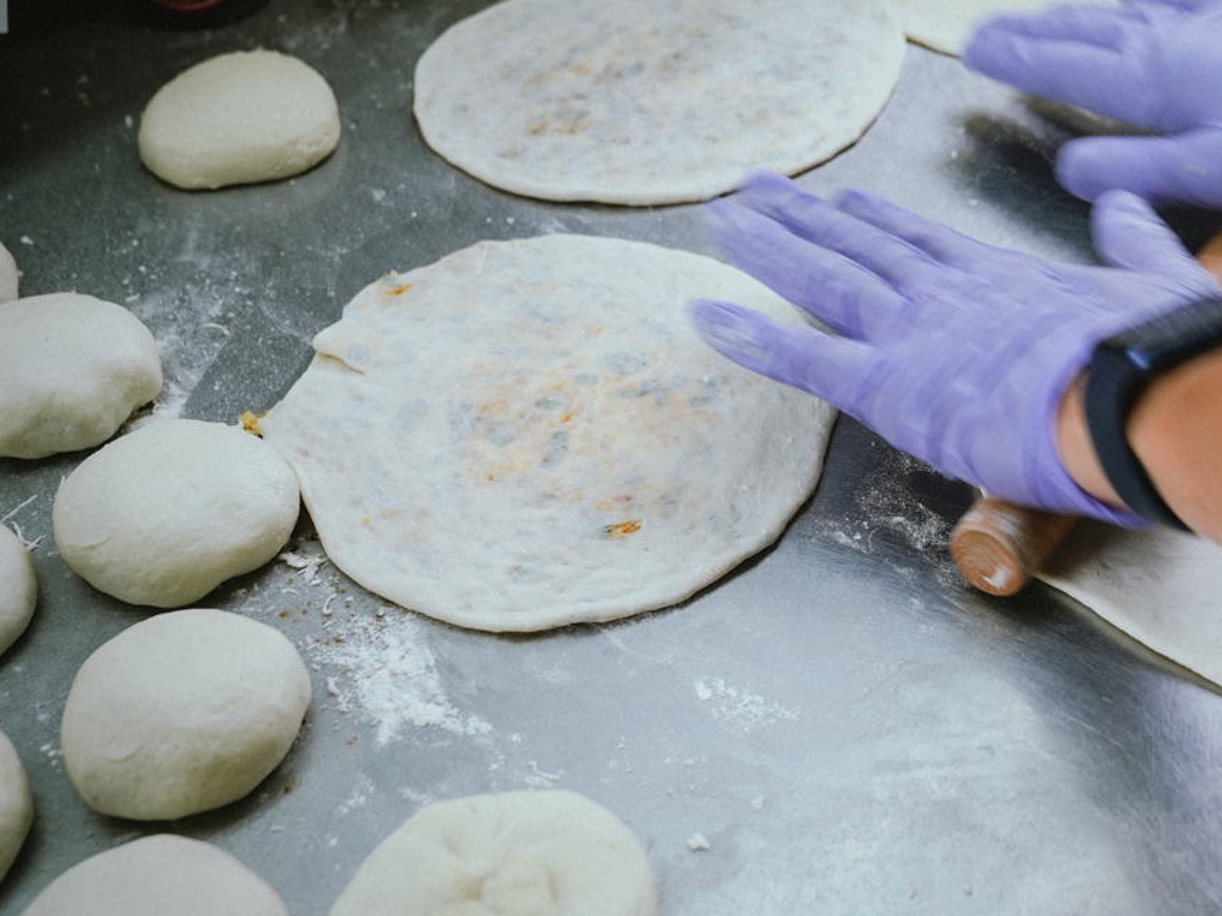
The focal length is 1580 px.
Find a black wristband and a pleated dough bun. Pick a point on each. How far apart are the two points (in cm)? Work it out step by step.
Black wristband: pixel (1137, 372), depth: about 46.0 cm
Pleated dough bun: pixel (239, 120), depth: about 72.3 cm
Gap across the image: about 37.3 cm
Depth gap = 72.3 - 46.0 = 26.3 cm
Distance = sqrt(gap across the image^2 + depth gap^2) = sqrt(37.3^2 + 26.3^2) = 45.6 cm
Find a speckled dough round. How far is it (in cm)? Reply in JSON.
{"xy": [544, 433], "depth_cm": 60.5}
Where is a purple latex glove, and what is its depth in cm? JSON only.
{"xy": [942, 328], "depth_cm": 55.7}
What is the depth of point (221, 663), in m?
0.510
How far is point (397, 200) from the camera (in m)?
0.728
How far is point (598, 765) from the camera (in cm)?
52.0
